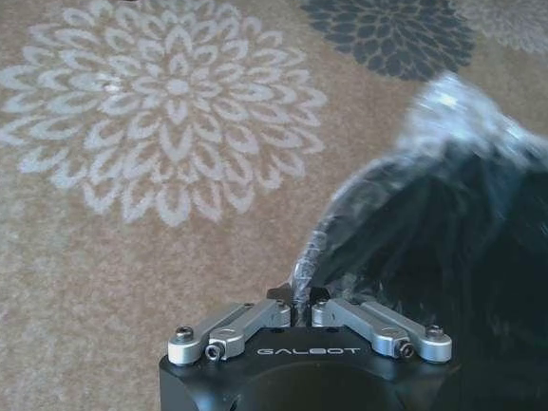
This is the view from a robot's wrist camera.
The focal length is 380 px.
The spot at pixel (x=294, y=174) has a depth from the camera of 51.7 centimetres.
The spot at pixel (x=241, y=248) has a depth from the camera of 44.9 centimetres.
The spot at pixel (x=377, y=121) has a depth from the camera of 60.2 centimetres.
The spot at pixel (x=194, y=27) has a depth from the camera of 61.7 centimetres.
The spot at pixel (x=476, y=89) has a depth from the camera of 71.2 centimetres.
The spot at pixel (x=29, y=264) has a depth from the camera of 39.0 centimetres.
